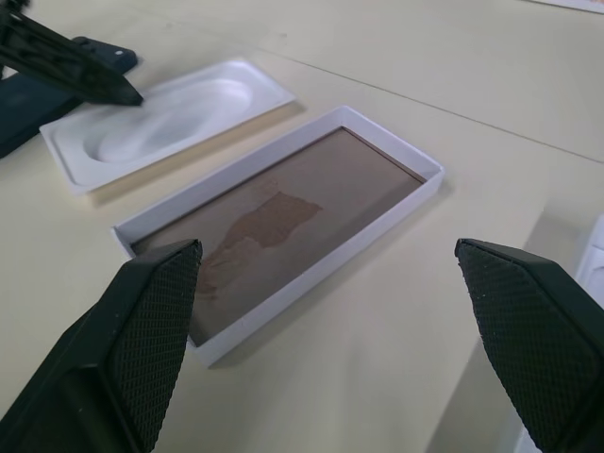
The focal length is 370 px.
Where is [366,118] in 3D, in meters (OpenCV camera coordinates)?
(0.048, -0.075, 0.258)

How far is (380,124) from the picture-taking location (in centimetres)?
27.4

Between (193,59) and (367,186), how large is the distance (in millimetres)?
217

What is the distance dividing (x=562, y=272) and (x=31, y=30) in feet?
0.982

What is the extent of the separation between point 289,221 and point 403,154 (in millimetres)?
89

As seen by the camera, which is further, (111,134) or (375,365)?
(111,134)

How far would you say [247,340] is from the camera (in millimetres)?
175

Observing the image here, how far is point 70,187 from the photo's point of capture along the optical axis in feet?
0.758

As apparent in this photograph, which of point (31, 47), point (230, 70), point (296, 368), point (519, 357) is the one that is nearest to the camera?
point (519, 357)

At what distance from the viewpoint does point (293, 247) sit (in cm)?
21.0

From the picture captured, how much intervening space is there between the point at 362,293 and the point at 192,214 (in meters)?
0.113

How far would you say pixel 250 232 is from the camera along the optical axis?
0.718 feet

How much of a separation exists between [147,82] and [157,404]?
1.041 feet

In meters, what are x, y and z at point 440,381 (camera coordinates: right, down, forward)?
(0.063, 0.068, 0.162)

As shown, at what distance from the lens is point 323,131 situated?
0.269 meters

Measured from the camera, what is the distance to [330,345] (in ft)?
0.569

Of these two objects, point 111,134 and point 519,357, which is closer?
point 519,357

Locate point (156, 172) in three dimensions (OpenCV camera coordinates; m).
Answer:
(-0.096, -0.037, 0.254)

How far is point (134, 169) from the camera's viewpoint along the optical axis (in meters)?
0.241

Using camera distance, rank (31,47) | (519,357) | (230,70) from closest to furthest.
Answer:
(519,357) < (31,47) < (230,70)

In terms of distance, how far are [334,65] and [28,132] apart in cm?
25.1

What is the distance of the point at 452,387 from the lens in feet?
0.525
